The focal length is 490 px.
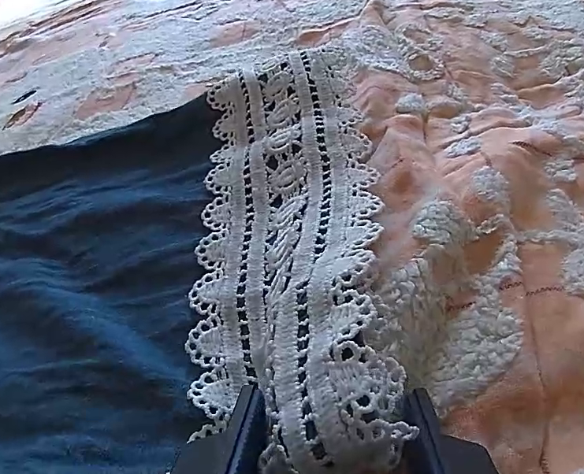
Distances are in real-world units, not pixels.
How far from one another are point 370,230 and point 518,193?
62mm

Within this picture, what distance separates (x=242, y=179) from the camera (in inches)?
7.59

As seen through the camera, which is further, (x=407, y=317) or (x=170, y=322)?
(x=170, y=322)

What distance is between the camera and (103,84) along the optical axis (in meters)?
0.37

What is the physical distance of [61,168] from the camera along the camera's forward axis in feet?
0.81

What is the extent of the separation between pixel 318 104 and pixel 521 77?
134mm

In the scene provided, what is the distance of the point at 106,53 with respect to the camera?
44.4 cm

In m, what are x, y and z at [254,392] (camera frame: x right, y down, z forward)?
(-0.009, 0.037, 0.110)

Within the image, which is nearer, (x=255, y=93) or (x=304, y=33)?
(x=255, y=93)

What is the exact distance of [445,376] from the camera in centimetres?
11.8

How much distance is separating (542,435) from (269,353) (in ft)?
0.25

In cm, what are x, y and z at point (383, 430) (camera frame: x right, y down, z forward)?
(2.0, 4.2, 9.8)

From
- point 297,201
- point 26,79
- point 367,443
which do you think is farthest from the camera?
point 26,79

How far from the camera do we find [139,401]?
131 mm

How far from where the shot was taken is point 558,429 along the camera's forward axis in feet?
0.34

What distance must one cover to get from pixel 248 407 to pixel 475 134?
0.16 metres

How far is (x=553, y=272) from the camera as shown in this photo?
0.14m

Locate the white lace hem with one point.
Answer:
[292, 270]
